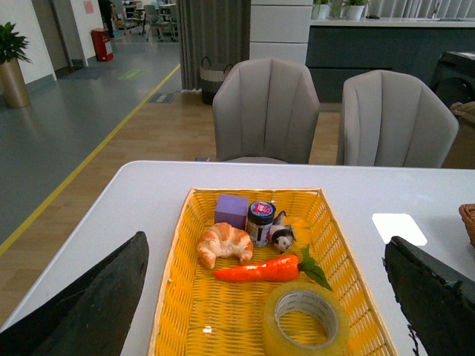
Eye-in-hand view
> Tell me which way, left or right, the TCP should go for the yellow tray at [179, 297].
left
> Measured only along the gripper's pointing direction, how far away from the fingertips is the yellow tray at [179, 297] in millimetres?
202mm
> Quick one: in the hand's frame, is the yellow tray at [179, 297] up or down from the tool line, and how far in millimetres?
282mm down
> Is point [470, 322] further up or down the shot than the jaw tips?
down
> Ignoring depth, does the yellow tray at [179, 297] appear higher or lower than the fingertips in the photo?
lower
